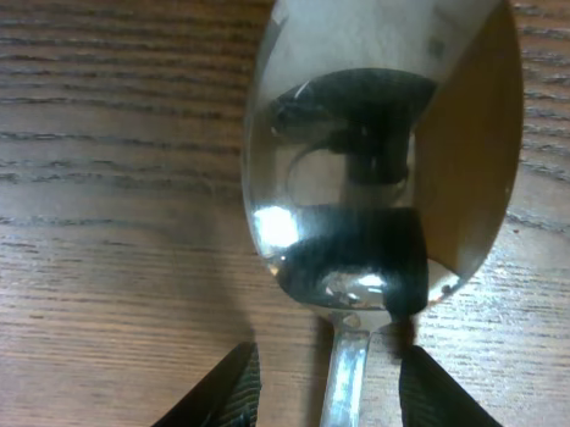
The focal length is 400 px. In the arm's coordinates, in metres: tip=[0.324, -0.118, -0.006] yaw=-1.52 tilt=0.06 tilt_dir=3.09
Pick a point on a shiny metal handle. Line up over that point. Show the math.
Shiny metal handle: at (350, 340)
Where the gripper would land: (324, 353)
Error right in the image ≈ 0.006 m
Error up in the image ≈ 0.007 m
Image right, in the arm's axes = (cos(yaw), sin(yaw)) = (cos(-1.52), sin(-1.52)) = (0.051, -0.999)
Image up, in the arm's axes = (-sin(yaw), cos(yaw)) = (0.999, 0.051)
Move = error right × image right + error up × image up = 0.006 × (0.051, -0.999) + 0.007 × (0.999, 0.051) = (0.007, -0.006) m
Target = tip + move = (0.324, -0.118) + (0.007, -0.006) = (0.331, -0.124) m
Distance to move = √(0.007² + (-0.006)²) = 0.009 m
Lined up before moving (within 0.02 m)? 0.009 < 0.02, so yes
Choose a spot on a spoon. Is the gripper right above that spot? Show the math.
Spoon: at (386, 104)
Where the gripper would land: (324, 353)
Error right in the image ≈ 0.010 m
Error up in the image ≈ 0.062 m
Image right, in the arm's axes = (cos(yaw), sin(yaw)) = (cos(-1.52), sin(-1.52)) = (0.051, -0.999)
Image up, in the arm's axes = (-sin(yaw), cos(yaw)) = (0.999, 0.051)
Move = error right × image right + error up × image up = 0.010 × (0.051, -0.999) + 0.062 × (0.999, 0.051) = (0.062, -0.007) m
Target = tip + move = (0.324, -0.118) + (0.062, -0.007) = (0.386, -0.125) m
Distance to move = √(0.062² + (-0.007)²) = 0.062 m
Lined up (within 0.02 m)? 0.062 ≥ 0.02, so no
